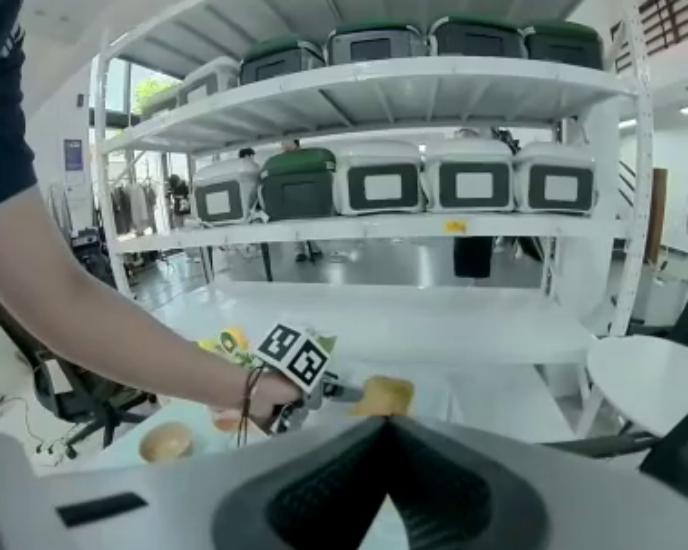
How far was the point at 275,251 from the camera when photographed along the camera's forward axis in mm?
3619

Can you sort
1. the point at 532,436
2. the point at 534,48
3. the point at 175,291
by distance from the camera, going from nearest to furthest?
the point at 534,48 → the point at 532,436 → the point at 175,291

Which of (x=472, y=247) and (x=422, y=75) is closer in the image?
(x=422, y=75)

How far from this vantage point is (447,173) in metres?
0.773

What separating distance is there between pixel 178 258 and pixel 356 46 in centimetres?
491.7

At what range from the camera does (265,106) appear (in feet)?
2.769

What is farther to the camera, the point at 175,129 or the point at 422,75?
the point at 175,129

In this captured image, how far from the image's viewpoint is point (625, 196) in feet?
8.796

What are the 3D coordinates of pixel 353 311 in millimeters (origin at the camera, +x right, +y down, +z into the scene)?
(36, 149, 1117)

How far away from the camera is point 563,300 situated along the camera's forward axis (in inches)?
41.40

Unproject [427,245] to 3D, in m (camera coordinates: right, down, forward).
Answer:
(1.310, -0.467, 4.164)

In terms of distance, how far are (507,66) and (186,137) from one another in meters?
1.211

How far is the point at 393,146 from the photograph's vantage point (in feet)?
2.728

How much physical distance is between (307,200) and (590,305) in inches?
53.28

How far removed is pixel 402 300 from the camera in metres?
1.195

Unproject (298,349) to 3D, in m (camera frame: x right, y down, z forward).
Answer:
(-0.063, 0.101, 0.370)

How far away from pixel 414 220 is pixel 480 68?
42.9 cm

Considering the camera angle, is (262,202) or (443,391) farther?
(262,202)

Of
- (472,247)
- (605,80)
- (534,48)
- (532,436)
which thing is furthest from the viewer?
(472,247)

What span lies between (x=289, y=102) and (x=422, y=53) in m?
0.447

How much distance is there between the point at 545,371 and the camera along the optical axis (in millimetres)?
1136

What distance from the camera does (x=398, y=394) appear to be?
49.6cm

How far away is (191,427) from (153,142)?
1089 mm
